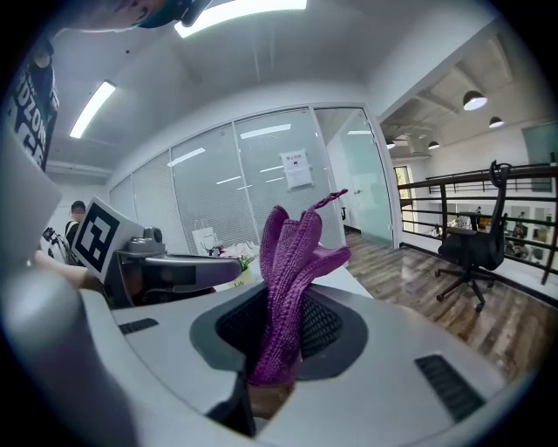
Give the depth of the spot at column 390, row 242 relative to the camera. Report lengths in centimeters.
189.5 centimeters
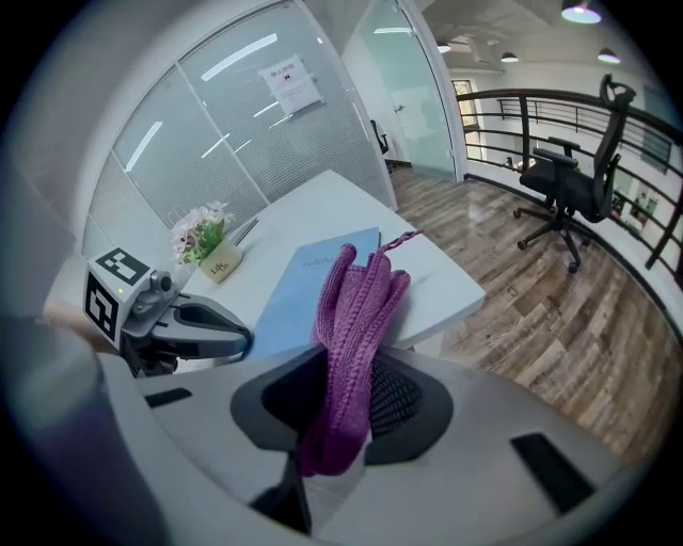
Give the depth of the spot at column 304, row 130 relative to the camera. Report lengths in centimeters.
109.4 centimeters
